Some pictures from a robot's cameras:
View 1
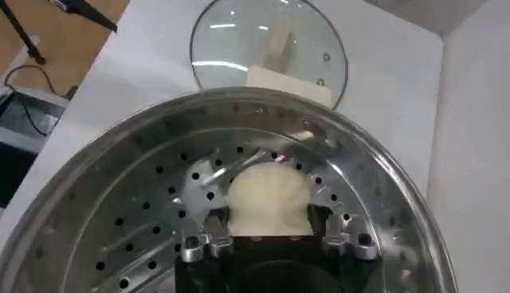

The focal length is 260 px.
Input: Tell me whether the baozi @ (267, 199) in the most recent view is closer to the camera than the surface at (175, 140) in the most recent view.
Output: Yes
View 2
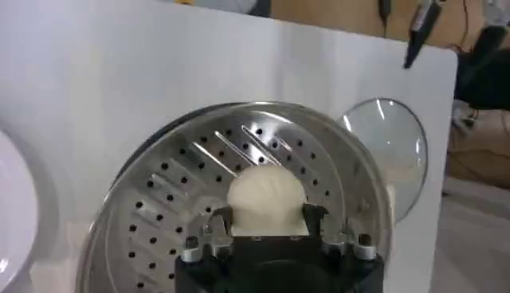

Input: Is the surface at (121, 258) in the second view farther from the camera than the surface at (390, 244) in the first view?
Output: Yes
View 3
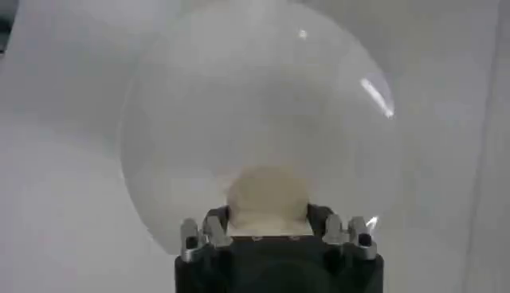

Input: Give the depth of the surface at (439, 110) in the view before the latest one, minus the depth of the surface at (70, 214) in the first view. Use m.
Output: 0.400 m
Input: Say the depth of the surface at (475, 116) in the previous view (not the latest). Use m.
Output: 1.715 m
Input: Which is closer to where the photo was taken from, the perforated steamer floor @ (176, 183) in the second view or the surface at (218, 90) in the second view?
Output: The perforated steamer floor @ (176, 183) in the second view
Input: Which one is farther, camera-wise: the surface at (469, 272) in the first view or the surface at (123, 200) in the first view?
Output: The surface at (469, 272) in the first view
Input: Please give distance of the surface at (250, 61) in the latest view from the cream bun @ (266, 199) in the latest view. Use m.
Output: 0.167 m
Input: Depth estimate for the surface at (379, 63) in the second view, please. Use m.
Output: 0.522 m
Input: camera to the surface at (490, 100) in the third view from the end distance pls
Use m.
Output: 0.404 m
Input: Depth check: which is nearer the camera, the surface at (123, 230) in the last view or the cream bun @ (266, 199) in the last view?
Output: The cream bun @ (266, 199) in the last view
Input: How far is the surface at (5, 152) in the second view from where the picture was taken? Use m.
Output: 0.313 m
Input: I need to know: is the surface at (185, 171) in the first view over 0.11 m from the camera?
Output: Yes
